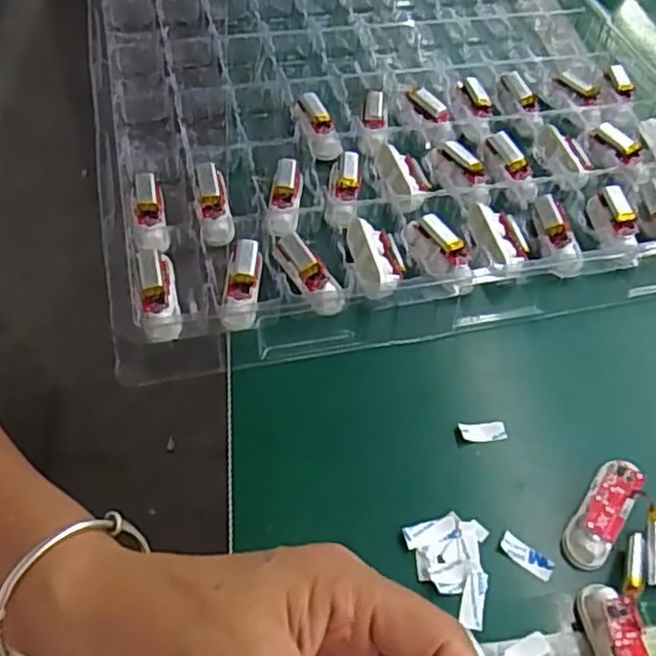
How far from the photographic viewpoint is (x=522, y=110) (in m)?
0.523

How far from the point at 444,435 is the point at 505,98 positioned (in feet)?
1.053

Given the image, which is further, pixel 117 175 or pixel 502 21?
pixel 502 21

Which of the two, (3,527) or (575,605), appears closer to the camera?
(3,527)

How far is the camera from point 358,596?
0.221m

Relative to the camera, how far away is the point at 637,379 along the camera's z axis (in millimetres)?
421

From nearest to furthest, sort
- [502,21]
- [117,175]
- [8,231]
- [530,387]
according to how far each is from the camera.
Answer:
1. [530,387]
2. [117,175]
3. [502,21]
4. [8,231]

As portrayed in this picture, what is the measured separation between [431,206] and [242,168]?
0.139 meters

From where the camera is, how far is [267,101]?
536mm

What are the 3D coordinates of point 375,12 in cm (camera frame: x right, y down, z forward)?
(4.7, -31.8, 66.3)

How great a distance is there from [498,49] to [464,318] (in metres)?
0.336

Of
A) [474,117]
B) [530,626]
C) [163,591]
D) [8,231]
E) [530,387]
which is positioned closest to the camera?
[163,591]

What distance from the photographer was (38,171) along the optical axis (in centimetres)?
158.5

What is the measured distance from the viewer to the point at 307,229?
466 millimetres

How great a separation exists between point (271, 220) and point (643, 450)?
0.258 m

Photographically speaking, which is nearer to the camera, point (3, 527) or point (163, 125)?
point (3, 527)

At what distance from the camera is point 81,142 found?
64.59 inches

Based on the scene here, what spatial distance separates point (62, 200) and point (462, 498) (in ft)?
4.723

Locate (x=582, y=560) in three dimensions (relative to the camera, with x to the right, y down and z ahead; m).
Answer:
(0.123, 0.111, 0.343)

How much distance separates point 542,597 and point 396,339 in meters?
0.155

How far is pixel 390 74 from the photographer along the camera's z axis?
54.3cm

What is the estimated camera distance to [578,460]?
383 millimetres

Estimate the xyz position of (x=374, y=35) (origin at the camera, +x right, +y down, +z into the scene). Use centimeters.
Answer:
(4.1, -26.3, 59.4)
